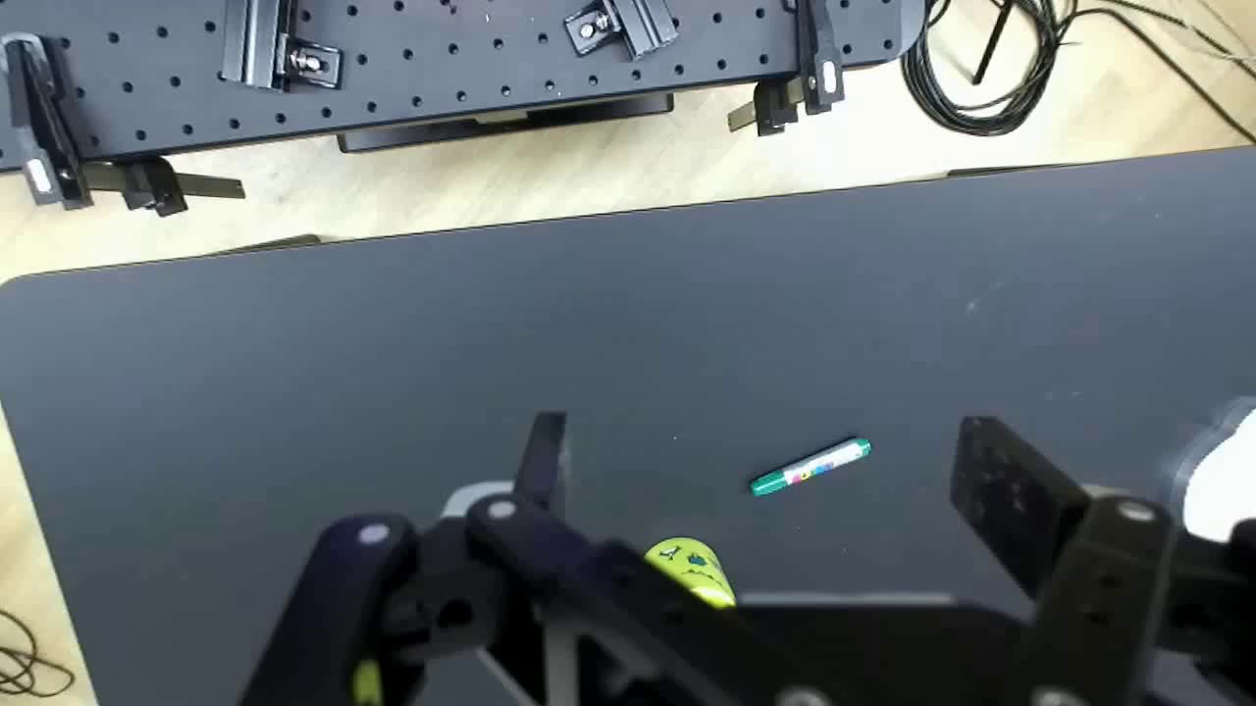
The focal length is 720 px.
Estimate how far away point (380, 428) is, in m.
0.657
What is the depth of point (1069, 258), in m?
0.674
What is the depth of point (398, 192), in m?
1.336
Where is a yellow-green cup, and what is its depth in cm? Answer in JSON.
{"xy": [687, 560], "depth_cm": 66.5}
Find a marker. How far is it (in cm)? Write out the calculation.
Location: (852, 449)
Edge pixels: (752, 490), (869, 443)
Span in the image = √((869 − 752)² + (490 − 443)²) = 126 px
True span ≈ 12.1 cm
Depth = focal length × true span ÷ span in the image = 720 × 12.1 ÷ 126 = 69.1 cm
